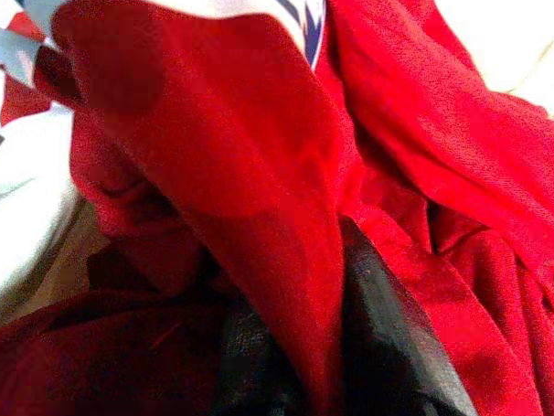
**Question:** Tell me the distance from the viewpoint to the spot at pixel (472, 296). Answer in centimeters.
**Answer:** 9.9cm

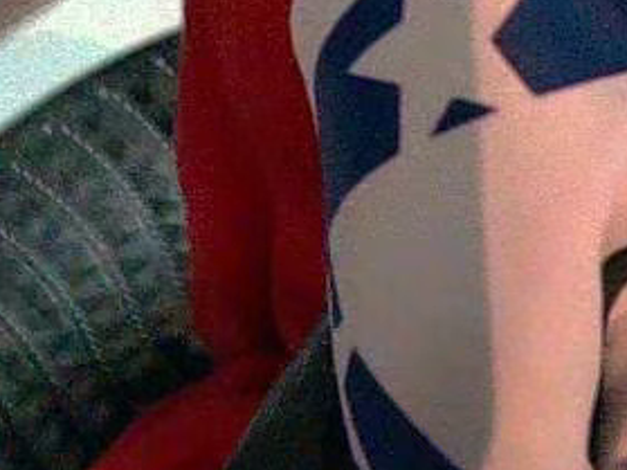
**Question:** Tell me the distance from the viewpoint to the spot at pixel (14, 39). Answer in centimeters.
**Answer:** 31.5cm

